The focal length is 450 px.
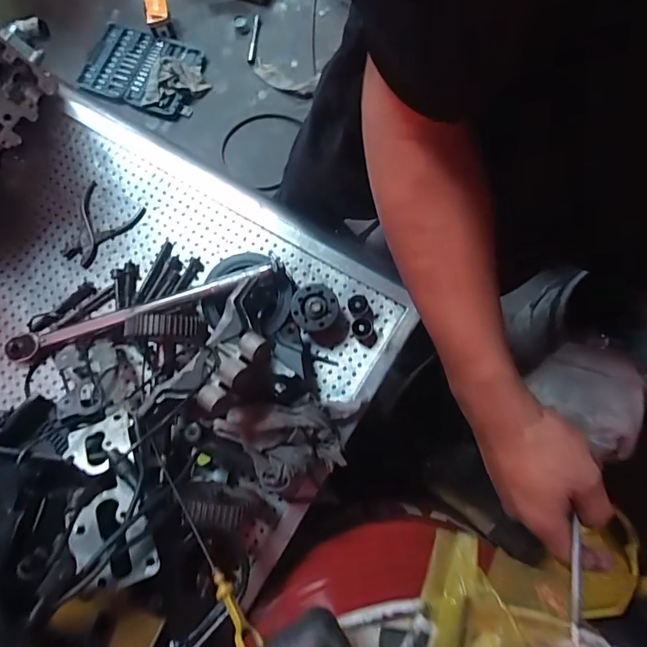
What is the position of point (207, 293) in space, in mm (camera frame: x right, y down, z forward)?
(-175, -46, 669)

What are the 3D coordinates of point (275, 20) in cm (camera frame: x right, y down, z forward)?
(-17.8, -111.5, 160.2)

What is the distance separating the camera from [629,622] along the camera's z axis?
1064 millimetres

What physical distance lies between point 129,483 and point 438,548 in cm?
36.0

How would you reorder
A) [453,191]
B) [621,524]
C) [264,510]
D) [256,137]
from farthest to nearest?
[256,137]
[621,524]
[264,510]
[453,191]

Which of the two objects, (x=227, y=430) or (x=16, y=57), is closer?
(x=227, y=430)

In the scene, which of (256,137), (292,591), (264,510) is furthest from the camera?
(256,137)

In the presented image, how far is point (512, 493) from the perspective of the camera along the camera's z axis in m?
0.330

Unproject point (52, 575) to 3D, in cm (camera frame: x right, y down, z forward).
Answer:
(-26.3, 24.3, 43.8)

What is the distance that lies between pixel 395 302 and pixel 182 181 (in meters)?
0.415

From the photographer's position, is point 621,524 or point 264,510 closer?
point 264,510

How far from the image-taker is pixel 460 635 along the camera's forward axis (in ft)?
1.285

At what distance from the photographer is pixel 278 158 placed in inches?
57.98

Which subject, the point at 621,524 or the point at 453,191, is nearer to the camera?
the point at 453,191

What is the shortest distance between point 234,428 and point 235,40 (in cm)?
154.8

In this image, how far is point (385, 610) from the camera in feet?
1.321

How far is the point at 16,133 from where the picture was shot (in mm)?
764

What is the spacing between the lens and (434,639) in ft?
1.275

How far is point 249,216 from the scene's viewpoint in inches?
29.14

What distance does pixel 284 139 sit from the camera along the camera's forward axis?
1.482 m

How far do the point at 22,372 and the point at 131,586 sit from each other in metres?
0.404

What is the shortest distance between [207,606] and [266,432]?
0.215 meters

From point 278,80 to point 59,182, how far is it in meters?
0.991
